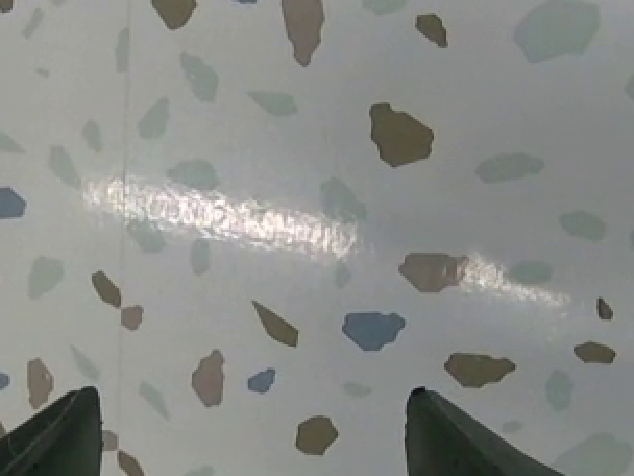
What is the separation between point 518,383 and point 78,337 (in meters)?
0.15

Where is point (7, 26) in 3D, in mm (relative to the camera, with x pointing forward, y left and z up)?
(261, 99, 67)

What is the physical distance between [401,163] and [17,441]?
144mm

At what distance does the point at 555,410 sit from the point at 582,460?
17 mm

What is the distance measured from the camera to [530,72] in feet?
0.70

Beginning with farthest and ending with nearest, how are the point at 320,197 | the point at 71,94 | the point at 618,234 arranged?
the point at 71,94 > the point at 320,197 > the point at 618,234

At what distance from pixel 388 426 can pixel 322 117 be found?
0.09 meters

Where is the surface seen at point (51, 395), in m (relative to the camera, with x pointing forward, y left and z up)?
(0.291, 0.098, -0.058)

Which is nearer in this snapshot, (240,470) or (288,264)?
(288,264)

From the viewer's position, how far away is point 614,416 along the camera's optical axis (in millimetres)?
224

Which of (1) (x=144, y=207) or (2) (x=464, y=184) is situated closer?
(2) (x=464, y=184)

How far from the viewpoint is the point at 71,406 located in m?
0.12

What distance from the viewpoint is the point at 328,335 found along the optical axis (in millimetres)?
248

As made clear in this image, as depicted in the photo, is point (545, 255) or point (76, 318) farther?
point (76, 318)

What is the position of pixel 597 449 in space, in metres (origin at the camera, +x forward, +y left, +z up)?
(0.228, -0.077, -0.059)

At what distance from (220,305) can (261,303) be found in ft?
0.05

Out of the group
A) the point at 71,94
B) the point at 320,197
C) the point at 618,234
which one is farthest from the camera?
the point at 71,94

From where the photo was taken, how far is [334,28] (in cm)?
22.7

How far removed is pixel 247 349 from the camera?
0.848 ft

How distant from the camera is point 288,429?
26.0 cm

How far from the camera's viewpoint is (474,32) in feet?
0.70

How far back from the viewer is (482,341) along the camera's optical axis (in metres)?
0.23

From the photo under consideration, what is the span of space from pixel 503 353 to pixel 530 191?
1.81 inches
